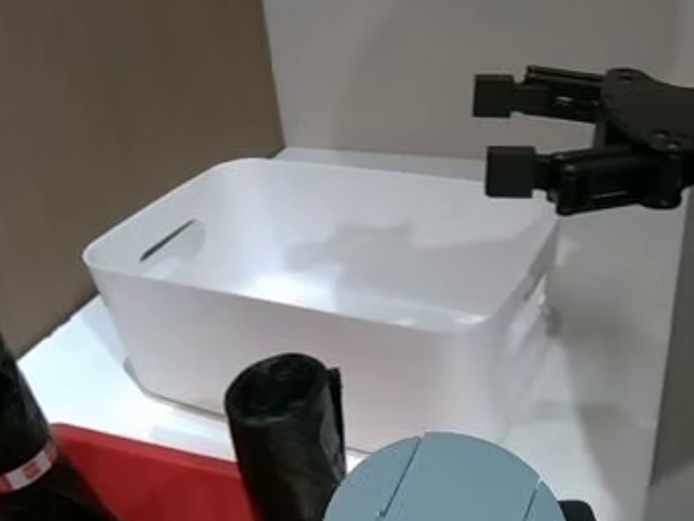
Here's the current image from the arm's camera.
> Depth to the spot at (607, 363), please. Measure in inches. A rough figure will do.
Around 23 inches.
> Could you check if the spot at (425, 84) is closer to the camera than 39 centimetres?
no
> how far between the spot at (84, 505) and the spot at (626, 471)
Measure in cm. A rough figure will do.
~32 centimetres
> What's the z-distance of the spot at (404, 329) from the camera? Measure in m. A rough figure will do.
Roughly 0.44 metres.
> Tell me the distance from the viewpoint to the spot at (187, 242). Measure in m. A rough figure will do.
0.66 metres or so.
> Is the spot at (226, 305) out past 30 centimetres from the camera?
yes
